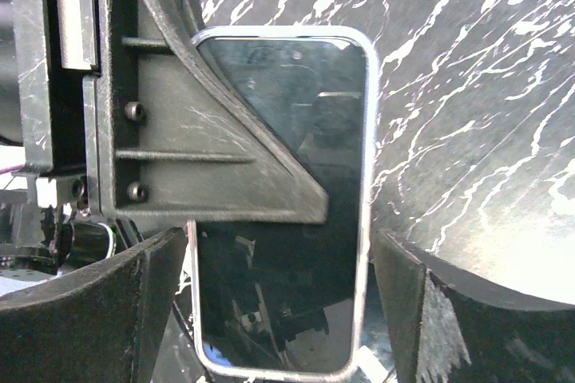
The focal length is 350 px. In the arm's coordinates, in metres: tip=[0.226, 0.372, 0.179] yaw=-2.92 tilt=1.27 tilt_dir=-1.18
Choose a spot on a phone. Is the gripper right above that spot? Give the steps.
Phone: at (279, 271)
Where the gripper would land: (277, 235)
Gap right in the image ~ 0.000 m
Gap up in the image ~ -0.014 m
Image right, in the arm's axes = (cos(yaw), sin(yaw)) = (cos(-2.92), sin(-2.92)) = (-0.976, -0.220)
Image up, in the arm's axes = (-sin(yaw), cos(yaw)) = (0.220, -0.976)
Move = gap right * image right + gap up * image up = 0.000 * (-0.976, -0.220) + (-0.014) * (0.220, -0.976) = (-0.003, 0.014) m
Target = tip + move = (0.226, 0.372) + (-0.003, 0.014) = (0.223, 0.386) m
Distance to move = sqrt((-0.003)**2 + 0.014**2) = 0.014 m
Lined up (within 0.02 m)? 0.014 < 0.02, so yes
